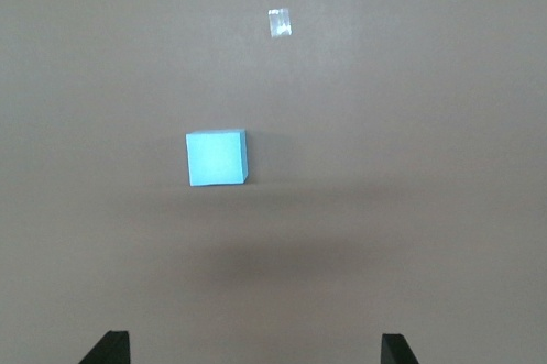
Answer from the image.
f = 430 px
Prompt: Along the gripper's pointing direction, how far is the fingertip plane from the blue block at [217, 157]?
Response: In the pointing direction, the distance still to close between the jaws and the blue block at [217, 157] is 13.9 inches.

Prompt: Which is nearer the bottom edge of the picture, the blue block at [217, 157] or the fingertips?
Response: The fingertips are closer to the bottom edge than the blue block at [217, 157].

